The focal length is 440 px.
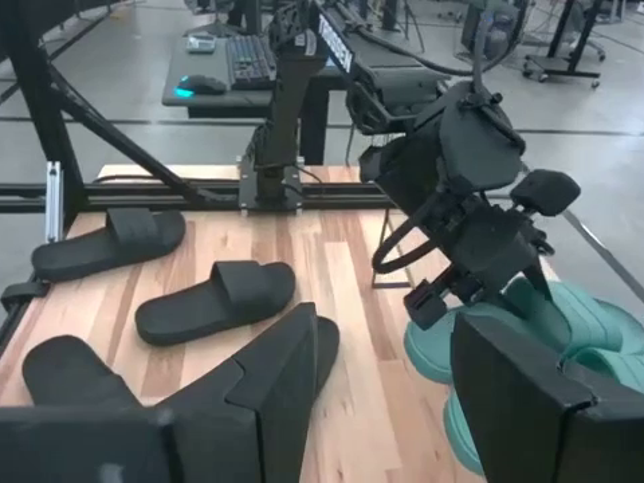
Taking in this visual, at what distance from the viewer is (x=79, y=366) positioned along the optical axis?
1.764 feet

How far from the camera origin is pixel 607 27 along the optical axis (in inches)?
241.31

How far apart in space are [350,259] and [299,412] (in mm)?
702

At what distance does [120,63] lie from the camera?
417.3 cm

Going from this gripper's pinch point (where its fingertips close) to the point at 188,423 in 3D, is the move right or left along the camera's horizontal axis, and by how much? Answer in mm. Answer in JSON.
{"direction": "left", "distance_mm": 27}

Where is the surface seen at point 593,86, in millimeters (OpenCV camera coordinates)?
(2915, -1663, 4500)

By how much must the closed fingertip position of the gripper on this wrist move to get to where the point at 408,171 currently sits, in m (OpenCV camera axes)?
(0.057, -0.077, 0.252)

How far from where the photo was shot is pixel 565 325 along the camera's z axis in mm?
406

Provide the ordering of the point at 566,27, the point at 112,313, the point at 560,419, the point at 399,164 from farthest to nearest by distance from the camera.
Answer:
1. the point at 566,27
2. the point at 112,313
3. the point at 399,164
4. the point at 560,419

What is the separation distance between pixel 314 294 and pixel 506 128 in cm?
45.4

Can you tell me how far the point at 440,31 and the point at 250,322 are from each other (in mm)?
5633

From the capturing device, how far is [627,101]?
418.9 cm

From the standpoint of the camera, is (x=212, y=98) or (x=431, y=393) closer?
(x=431, y=393)

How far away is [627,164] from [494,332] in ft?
12.489

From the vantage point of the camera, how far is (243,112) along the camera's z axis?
3.793 feet

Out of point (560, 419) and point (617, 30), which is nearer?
point (560, 419)

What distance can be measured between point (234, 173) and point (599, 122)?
389.5 cm

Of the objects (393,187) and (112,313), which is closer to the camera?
(393,187)

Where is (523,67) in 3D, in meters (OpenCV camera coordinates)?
(2.262, -1.946, 4.746)

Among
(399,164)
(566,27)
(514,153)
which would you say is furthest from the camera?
(566,27)

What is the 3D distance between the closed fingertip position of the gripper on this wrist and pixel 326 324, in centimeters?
52.4

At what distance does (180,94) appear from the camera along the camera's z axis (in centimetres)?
114.8

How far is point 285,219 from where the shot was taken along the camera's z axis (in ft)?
2.845

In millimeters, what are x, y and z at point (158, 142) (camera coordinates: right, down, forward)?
(-1090, -661, 2964)

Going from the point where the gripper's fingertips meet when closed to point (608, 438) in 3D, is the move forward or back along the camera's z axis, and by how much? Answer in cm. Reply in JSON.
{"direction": "back", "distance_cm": 5.9}

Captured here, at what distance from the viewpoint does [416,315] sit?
1.327ft

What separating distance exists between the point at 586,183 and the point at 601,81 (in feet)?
8.536
